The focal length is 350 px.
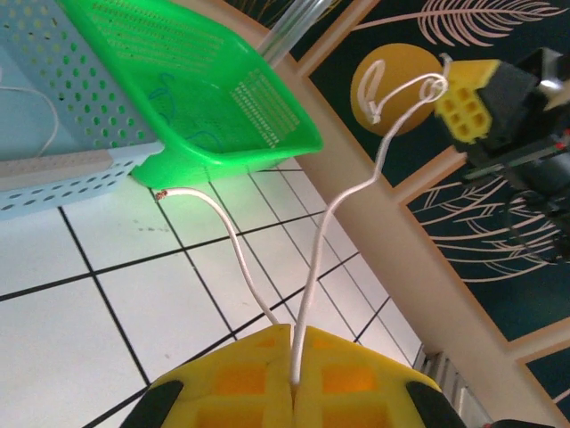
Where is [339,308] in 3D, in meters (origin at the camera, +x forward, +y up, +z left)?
(0.514, -0.136, -0.082)

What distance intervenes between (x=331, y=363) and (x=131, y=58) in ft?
1.698

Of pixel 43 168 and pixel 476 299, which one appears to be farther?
pixel 476 299

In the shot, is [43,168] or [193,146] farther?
[193,146]

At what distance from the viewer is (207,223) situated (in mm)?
419

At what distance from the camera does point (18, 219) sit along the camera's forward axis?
0.871ft

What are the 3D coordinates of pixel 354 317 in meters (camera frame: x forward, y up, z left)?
(0.530, -0.153, -0.108)

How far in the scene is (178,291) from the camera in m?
0.333

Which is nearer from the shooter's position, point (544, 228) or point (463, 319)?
point (544, 228)

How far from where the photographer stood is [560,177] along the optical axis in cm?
27.1

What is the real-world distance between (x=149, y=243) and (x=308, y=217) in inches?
12.90

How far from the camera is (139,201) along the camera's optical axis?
363 mm

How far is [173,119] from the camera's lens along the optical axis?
1.597ft

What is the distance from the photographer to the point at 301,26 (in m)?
0.751

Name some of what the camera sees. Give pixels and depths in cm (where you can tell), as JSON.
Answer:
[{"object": "green basket", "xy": [191, 62], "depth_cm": 57.4}, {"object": "white cable", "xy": [331, 209]}]

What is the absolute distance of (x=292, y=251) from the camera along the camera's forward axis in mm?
514

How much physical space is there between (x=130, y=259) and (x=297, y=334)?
0.893 feet

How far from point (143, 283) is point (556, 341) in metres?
0.676
